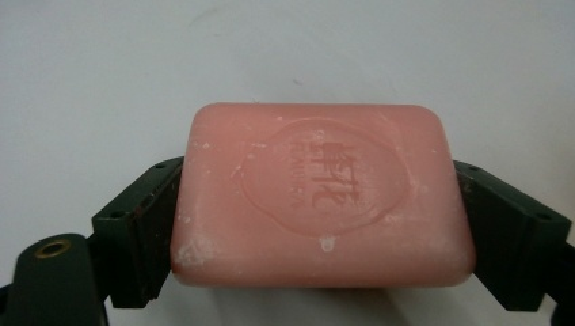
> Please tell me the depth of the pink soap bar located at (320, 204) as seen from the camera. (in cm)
7 centimeters or so.
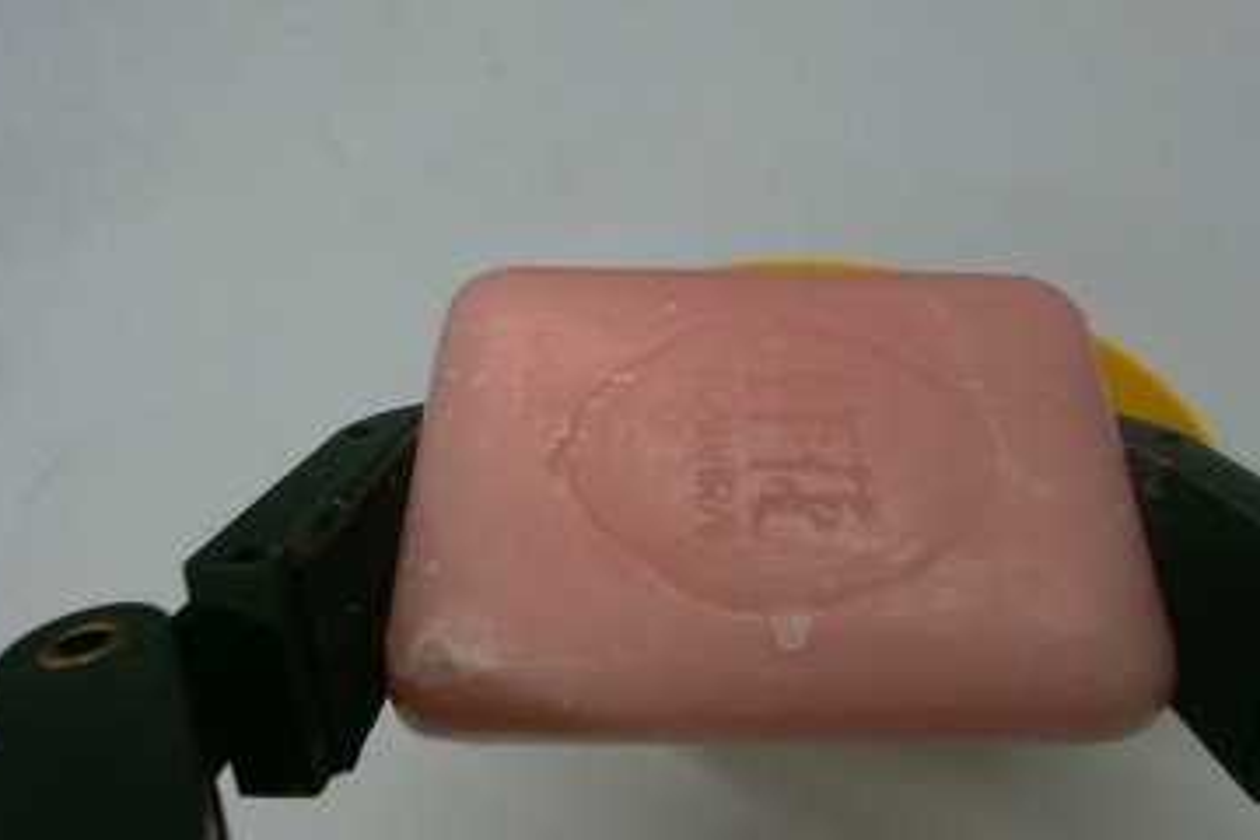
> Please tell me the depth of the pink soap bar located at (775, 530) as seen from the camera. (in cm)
7 centimeters or so.
